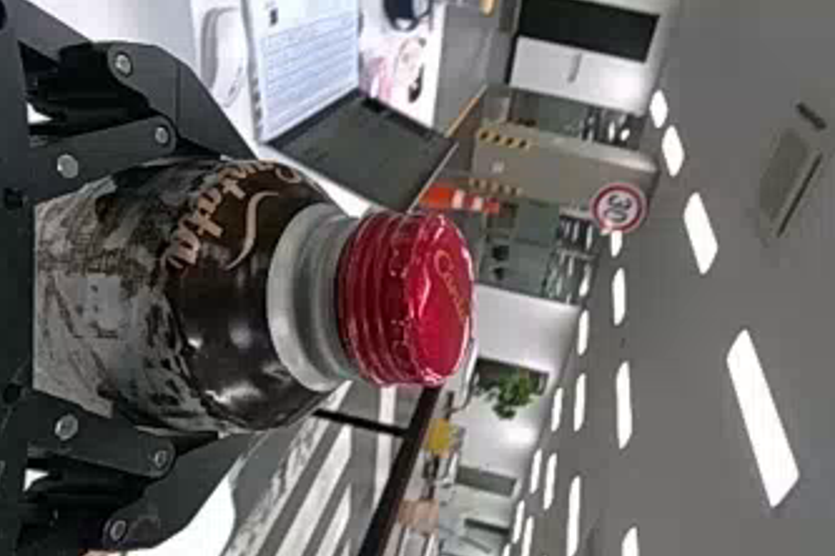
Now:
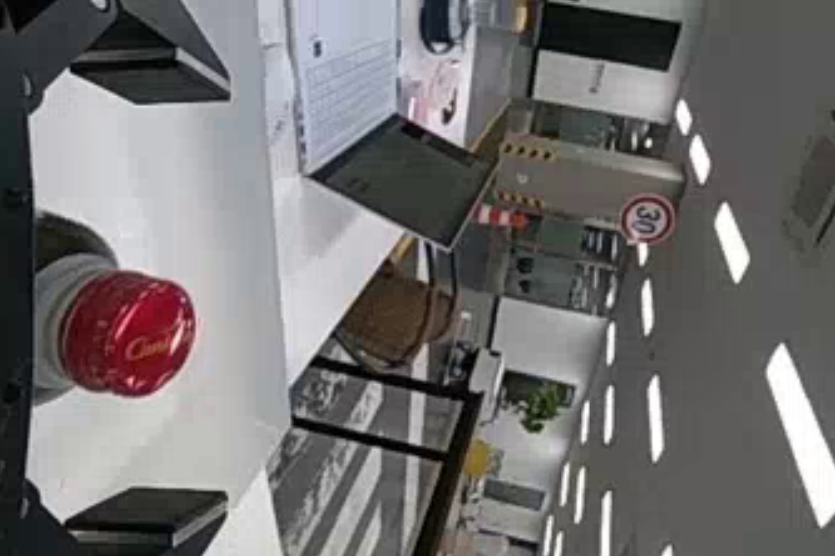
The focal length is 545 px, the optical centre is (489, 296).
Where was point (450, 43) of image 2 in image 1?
[415, 20]
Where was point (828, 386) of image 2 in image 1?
[786, 373]
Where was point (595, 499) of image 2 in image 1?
[564, 485]
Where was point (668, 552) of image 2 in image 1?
[632, 534]
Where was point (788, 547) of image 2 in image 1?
[744, 526]
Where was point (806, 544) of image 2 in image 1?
[760, 525]
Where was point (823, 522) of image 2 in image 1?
[775, 501]
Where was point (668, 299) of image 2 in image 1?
[639, 287]
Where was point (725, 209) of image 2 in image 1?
[696, 199]
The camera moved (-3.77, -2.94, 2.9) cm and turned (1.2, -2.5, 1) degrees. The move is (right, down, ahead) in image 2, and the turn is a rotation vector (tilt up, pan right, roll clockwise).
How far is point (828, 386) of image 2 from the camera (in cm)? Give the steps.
Match in image 1: (786, 373)
Lens distortion: small
Without the rotation = (786, 373) rotated by (-1.2, 2.5, -1) degrees = (820, 381)
Shift in x = 820 − 828 = -8 px, too small to triangulate
Depth by eye ≈ 303.2 cm
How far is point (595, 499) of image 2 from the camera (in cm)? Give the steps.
Match in image 1: (564, 485)
Lens distortion: small
Without the rotation = (564, 485) rotated by (-1.2, 2.5, -1) degrees = (593, 498)
Shift in x = 593 − 595 = -2 px, too small to triangulate
Depth by eye ≈ 824.2 cm
